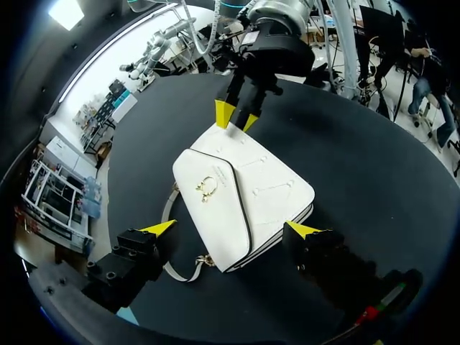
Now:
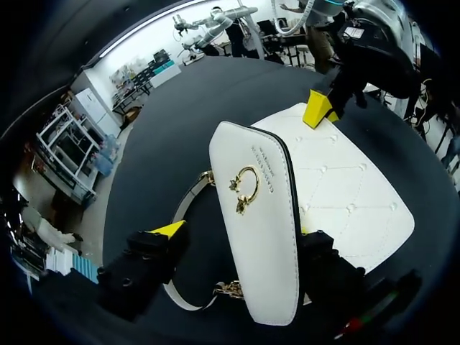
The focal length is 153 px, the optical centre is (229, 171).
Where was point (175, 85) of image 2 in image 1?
[135, 117]
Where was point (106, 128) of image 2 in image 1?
[83, 171]
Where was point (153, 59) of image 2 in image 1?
[109, 91]
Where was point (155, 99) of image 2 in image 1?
[121, 135]
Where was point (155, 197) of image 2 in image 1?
[145, 221]
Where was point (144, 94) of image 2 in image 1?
[110, 128]
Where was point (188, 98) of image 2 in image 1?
[149, 130]
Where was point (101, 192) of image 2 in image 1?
[98, 235]
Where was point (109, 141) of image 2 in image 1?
[90, 184]
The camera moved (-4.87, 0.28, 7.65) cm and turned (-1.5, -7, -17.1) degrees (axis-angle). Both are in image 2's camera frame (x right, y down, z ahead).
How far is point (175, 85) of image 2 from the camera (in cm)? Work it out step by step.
Same point in image 1: (135, 117)
Lens distortion: too large to triangulate
Estimated depth ≈ 81.3 cm
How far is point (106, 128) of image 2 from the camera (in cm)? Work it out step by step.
Same point in image 1: (83, 171)
Lens distortion: too large to triangulate
Estimated depth ≈ 315.1 cm
